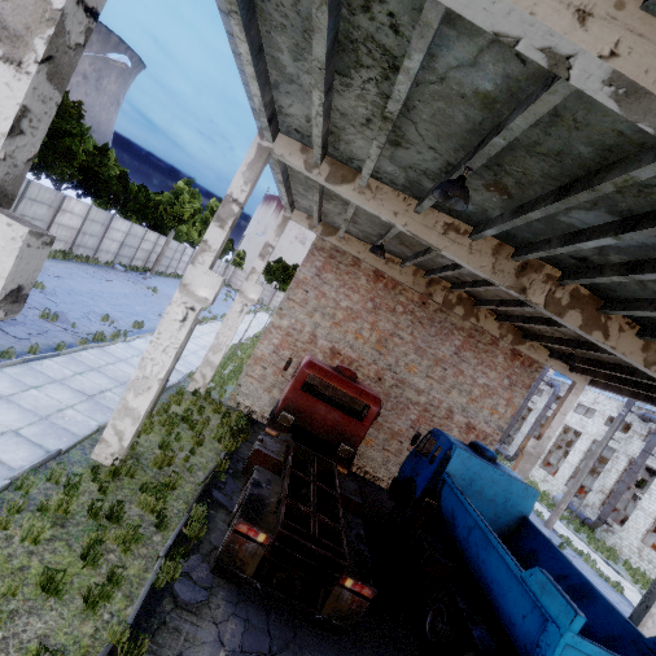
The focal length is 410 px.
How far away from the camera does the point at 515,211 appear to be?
6.94 meters

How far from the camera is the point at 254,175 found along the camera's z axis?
859 centimetres

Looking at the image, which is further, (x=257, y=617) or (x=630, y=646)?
(x=630, y=646)

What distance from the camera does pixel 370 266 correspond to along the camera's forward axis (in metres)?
16.5

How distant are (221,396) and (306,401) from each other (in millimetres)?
5484

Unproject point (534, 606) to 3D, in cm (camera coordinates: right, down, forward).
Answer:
(346, 467, 682)

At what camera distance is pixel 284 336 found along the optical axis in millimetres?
16584

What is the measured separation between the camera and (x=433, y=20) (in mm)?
3597

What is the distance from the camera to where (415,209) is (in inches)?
336

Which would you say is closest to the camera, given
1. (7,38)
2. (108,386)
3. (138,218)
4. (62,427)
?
(7,38)

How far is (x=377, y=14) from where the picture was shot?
426cm

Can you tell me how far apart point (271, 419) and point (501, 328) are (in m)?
9.44

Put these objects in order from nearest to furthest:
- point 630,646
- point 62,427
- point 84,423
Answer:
point 630,646 < point 62,427 < point 84,423

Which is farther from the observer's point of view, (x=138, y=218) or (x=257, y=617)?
(x=138, y=218)

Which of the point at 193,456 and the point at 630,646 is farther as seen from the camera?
the point at 193,456

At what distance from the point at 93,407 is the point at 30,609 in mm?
6369

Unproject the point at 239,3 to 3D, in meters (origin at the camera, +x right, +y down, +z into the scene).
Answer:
(-0.96, -3.48, 4.62)

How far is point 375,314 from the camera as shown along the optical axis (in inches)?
656

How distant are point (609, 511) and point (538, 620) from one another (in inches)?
1279

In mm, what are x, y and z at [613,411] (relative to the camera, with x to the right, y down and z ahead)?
(25917, 7677, 38117)

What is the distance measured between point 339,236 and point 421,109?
32.8ft

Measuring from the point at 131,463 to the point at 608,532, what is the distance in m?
37.0

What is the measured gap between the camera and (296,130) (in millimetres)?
8129
